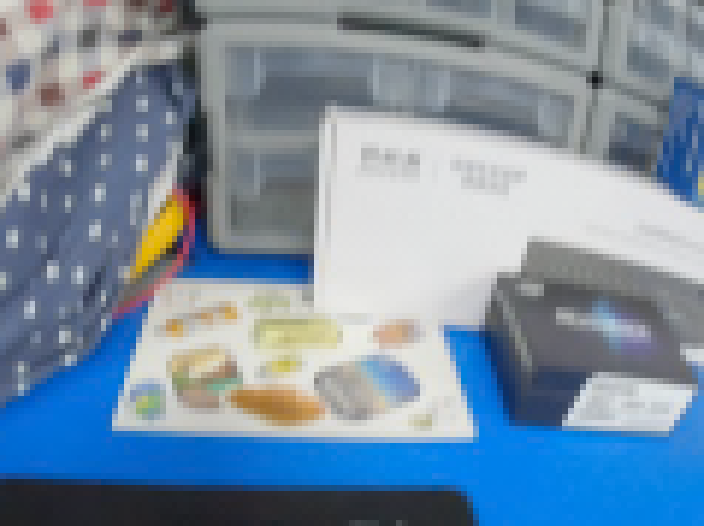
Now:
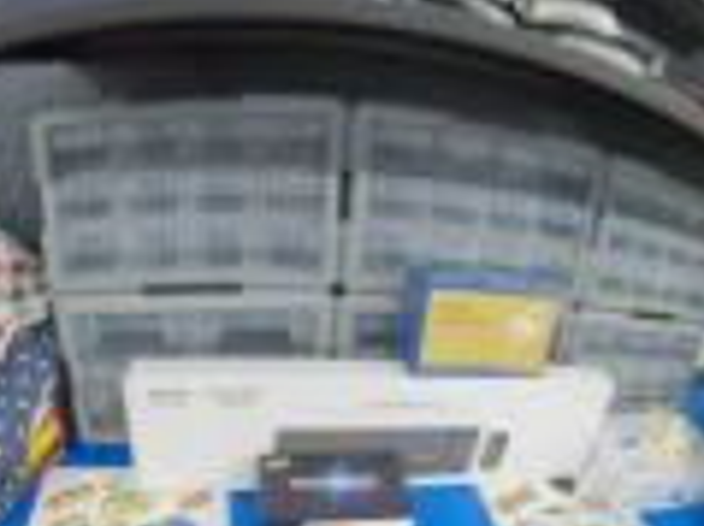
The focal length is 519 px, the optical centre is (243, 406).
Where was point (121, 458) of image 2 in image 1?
[276, 270]
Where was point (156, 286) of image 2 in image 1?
[363, 19]
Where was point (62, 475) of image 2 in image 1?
[184, 290]
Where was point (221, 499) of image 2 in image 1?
[436, 337]
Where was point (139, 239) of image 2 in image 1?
out of view
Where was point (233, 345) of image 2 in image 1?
[468, 117]
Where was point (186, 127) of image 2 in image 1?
out of view
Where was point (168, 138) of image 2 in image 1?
out of view
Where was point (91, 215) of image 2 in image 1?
out of view
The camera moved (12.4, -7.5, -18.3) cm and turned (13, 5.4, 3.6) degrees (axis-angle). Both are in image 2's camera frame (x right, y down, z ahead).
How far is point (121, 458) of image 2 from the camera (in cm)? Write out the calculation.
In image 1: (276, 270)
Lens distortion: small
Without the rotation = (276, 270) rotated by (-13, -5.4, -3.6) degrees = (222, 391)
Disparity in x = 222 - 121 = 101 px
Pixels from centre = 222 - 243 = -21 px
Depth = (focal length * move right - pixels from centre * move ahead) / disparity = (519 * 12.4 - (-21) * (-18.3)) / 101 = (6435.6 - 384.3) / 101 = 6051.3 / 101 = 59.9 cm
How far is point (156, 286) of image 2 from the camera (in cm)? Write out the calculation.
In image 1: (363, 19)
Lens distortion: too large to triangulate
Depth by eye ≈ 50.6 cm
